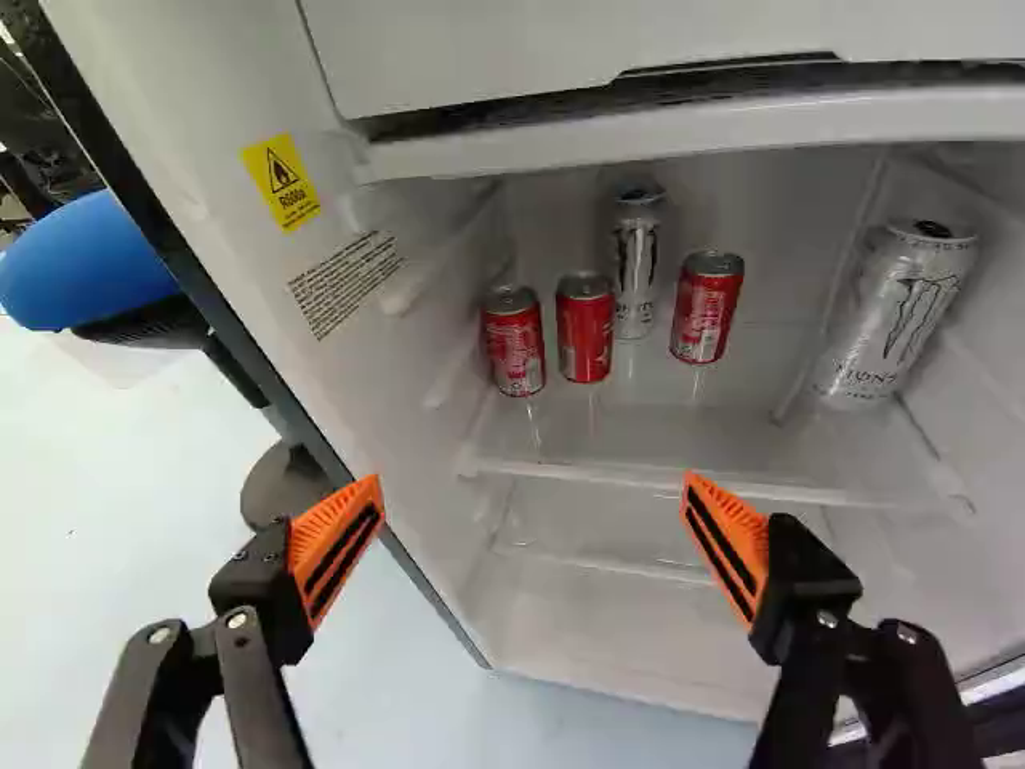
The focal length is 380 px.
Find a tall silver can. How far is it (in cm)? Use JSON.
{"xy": [916, 265], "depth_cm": 25.1}
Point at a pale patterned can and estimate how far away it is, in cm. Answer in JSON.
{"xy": [510, 313], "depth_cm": 34.5}
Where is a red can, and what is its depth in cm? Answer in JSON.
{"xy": [585, 300], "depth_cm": 34.8}
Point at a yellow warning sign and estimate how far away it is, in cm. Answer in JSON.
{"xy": [273, 161], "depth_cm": 15.9}
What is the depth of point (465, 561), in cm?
39.8
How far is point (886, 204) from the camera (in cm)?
36.4
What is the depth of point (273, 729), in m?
0.080
